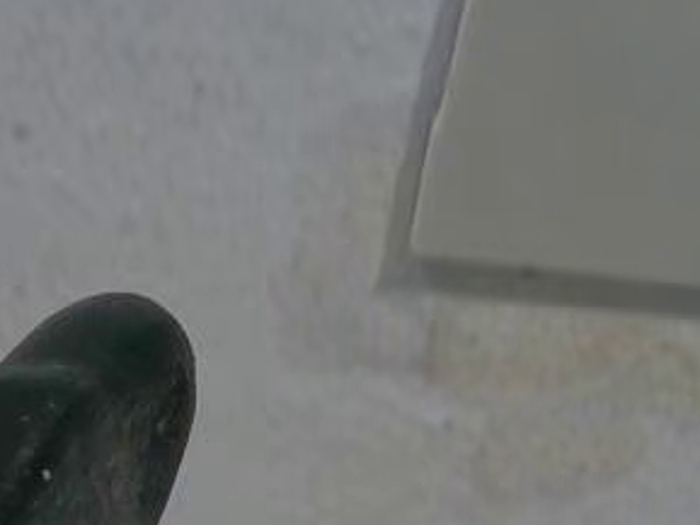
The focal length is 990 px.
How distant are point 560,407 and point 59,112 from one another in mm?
121

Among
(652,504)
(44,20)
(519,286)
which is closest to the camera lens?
(44,20)

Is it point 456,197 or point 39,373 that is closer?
point 39,373

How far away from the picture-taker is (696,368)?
217mm

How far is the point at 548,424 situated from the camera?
0.22 meters

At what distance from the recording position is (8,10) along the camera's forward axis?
17.1 centimetres

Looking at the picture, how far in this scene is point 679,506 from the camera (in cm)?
23.3

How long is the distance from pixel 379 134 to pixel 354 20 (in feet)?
0.07

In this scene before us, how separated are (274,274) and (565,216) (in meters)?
0.06

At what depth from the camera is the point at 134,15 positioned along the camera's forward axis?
0.569 feet

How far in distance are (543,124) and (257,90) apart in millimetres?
54

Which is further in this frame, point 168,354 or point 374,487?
point 374,487

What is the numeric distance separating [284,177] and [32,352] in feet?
0.35

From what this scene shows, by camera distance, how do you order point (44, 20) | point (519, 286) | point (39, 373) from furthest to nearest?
point (519, 286), point (44, 20), point (39, 373)

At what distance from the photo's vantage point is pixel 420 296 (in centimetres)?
20.2

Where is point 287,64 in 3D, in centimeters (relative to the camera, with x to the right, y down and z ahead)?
(-1.1, -3.6, 17.9)

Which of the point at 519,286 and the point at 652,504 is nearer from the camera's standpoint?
the point at 519,286

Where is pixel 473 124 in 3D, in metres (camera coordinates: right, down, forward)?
(0.024, -0.026, 0.186)

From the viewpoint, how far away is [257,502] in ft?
0.72

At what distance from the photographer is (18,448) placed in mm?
70

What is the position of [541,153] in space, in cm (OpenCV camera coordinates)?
(3.8, -2.1, 18.9)

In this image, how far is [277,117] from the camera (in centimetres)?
18.3

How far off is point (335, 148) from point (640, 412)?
9.5cm
